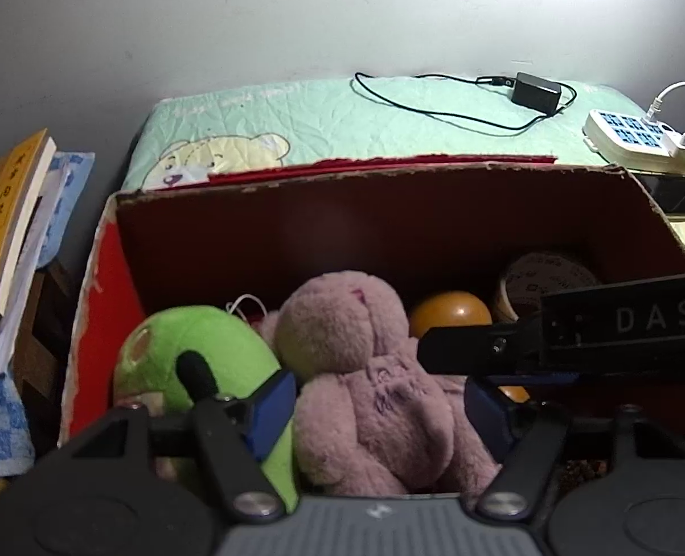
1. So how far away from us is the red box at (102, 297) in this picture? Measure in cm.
approx. 16.1 cm
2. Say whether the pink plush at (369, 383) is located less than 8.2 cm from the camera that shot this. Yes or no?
no
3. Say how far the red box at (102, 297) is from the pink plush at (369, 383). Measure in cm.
approx. 12.1 cm
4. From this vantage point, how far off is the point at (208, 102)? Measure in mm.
approx. 503 mm
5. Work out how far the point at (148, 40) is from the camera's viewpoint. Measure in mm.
approx. 442 mm
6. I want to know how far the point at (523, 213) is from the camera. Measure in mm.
approx. 235 mm
